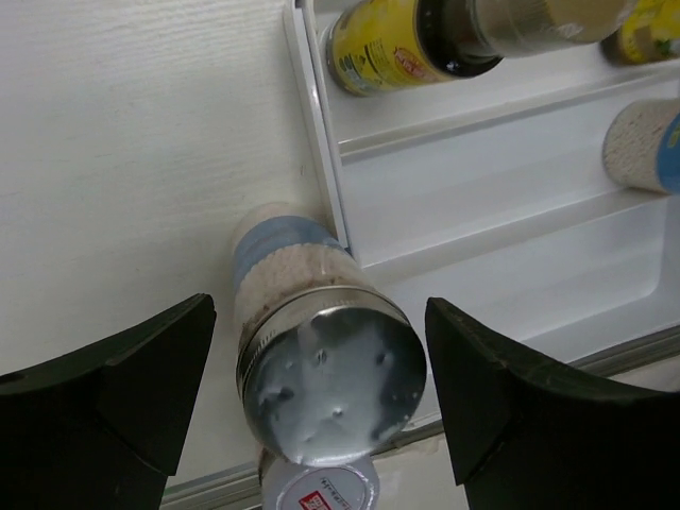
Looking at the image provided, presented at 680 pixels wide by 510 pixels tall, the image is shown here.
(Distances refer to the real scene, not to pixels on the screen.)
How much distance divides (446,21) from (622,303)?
1.053ft

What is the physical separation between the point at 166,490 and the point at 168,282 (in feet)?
0.52

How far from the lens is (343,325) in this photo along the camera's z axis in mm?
117

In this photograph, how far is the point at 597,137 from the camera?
28.5cm

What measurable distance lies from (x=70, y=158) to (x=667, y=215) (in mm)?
415

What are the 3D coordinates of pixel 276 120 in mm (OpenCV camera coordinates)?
(-31, -78, 235)

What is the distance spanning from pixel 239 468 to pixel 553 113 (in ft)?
1.09

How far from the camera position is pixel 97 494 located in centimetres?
8.0

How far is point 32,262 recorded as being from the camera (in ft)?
0.75

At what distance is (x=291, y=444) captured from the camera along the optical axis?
12.6 centimetres

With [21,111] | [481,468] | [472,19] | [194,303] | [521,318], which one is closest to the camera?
[481,468]

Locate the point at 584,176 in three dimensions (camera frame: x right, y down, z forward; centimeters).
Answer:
(17.9, -5.8, 29.3)

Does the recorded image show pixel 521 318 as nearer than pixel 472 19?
No

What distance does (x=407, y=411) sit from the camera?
132 millimetres

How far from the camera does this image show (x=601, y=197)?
0.30 metres

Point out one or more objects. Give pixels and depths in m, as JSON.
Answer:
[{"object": "tray", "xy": [499, 228], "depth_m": 0.289}, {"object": "blue-labelled white bottle", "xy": [278, 260], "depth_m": 0.157}]

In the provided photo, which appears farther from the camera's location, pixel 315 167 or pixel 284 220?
pixel 315 167

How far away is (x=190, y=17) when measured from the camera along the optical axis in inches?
8.25
